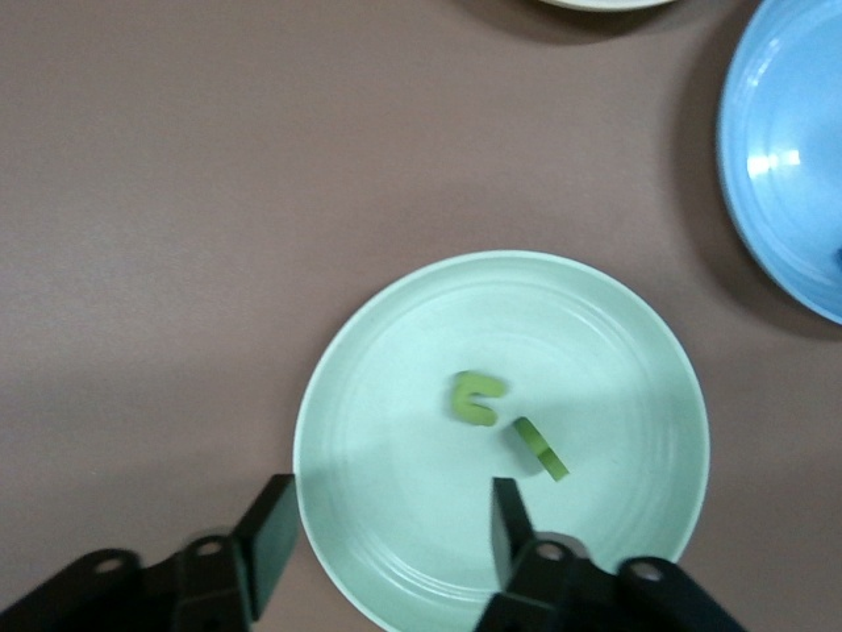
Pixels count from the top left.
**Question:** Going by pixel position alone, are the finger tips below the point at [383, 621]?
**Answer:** no

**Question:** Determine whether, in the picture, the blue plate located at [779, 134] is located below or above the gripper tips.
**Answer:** above

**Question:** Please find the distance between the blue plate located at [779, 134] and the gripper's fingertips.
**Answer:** roughly 25.9 cm

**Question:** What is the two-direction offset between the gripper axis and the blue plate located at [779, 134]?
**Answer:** 18.7 cm right, 14.7 cm up

